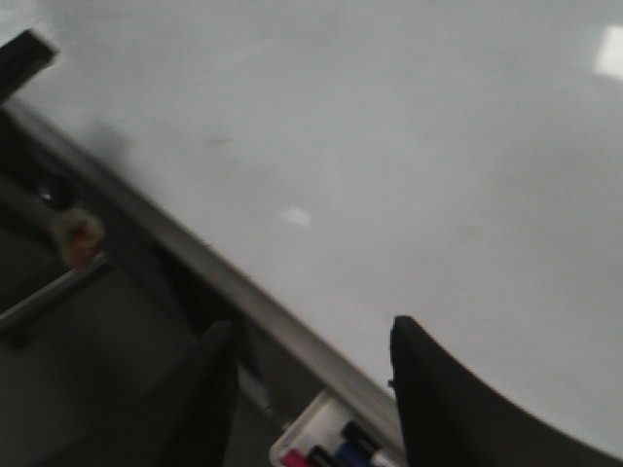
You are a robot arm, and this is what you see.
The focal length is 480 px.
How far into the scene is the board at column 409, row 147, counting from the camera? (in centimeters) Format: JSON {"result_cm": 25.3}
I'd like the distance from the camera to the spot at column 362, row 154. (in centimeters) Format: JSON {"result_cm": 26.6}
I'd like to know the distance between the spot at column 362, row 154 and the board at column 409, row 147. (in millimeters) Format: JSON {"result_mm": 27}
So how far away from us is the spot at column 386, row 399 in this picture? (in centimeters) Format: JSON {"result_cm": 23.7}
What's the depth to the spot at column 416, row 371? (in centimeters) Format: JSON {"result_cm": 9.4}
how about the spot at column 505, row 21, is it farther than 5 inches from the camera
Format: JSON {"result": true}
